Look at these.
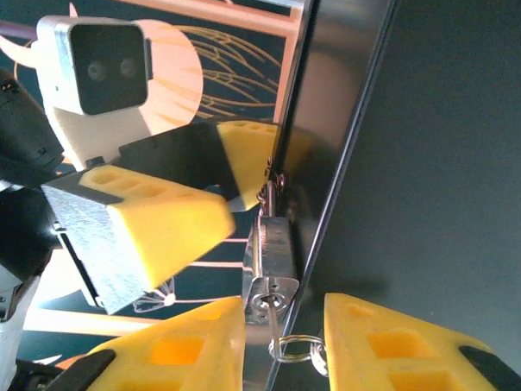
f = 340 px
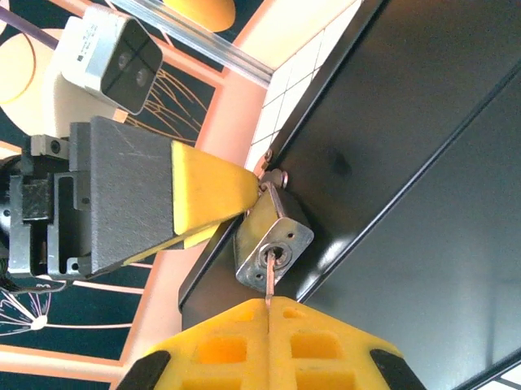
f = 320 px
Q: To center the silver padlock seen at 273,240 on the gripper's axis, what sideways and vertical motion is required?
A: 0.1 inches to the right and 0.2 inches up should do it.
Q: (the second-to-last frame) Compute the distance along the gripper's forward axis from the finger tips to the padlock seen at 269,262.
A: 0.7 inches from the fingertips.
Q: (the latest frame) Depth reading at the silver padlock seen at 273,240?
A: Roughly 4.6 inches.
